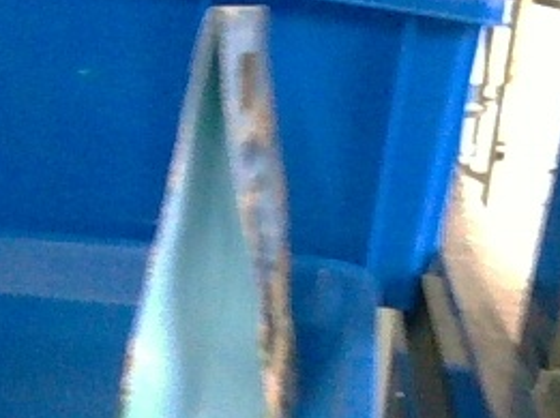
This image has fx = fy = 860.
Input: What's the depth of the point at column 183, row 335 in this frame?
Output: 26.4 cm, roughly.
Input: checking depth order, the point at column 185, row 230 or the point at column 413, row 168 nearer the camera?
Output: The point at column 185, row 230 is closer.
Input: How far away does the point at column 421, row 155 sit from the point where this was shot?
Output: I'd estimate 44.2 cm.
Input: I'm wondering how far the point at column 185, row 230 is from the point at column 413, row 168.
Output: I get 21.2 cm.
Input: Tell me the distance from the viewpoint to the point at column 395, row 224.
Output: About 45.4 cm from the camera.
Input: How far is the point at column 127, row 5 from where the picture was taken?
Output: I'd estimate 42.4 cm.
